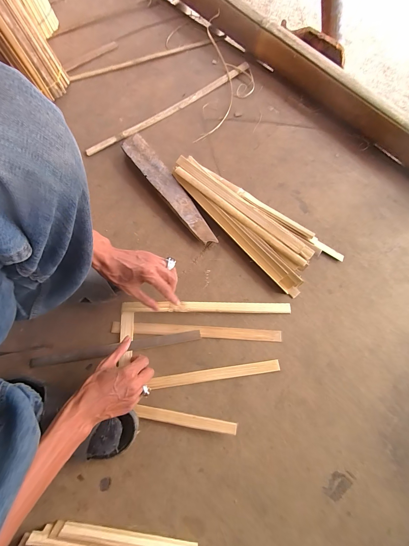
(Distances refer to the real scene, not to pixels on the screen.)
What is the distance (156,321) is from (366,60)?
1.247 meters

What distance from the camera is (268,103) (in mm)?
621

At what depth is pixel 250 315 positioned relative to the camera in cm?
50.1

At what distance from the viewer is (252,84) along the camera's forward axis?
2.067ft

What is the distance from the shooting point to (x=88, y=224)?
0.250 meters

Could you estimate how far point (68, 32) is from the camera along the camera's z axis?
682 mm

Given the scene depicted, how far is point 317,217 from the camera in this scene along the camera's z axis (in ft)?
1.827

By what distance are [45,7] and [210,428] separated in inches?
43.14

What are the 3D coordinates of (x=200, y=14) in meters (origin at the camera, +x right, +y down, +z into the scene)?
(-0.012, -0.735, 0.695)

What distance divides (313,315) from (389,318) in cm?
15.4

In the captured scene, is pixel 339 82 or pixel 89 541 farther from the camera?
pixel 339 82

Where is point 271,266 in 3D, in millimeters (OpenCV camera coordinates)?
(142, -14, 515)

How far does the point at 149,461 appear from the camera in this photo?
43.9cm

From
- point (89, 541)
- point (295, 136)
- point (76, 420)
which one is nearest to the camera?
point (76, 420)

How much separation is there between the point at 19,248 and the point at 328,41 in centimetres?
82.9

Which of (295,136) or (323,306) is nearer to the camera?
(323,306)

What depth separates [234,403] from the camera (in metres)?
0.459

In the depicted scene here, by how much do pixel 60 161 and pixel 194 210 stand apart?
392 mm

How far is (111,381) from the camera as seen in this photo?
0.388 metres

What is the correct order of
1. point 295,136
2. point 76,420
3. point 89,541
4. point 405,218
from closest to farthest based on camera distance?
point 76,420, point 89,541, point 405,218, point 295,136

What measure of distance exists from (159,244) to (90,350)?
0.852 feet

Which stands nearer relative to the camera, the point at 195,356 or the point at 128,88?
the point at 195,356

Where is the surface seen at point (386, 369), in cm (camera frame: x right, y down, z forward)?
(35.2, 18.7, 47.4)
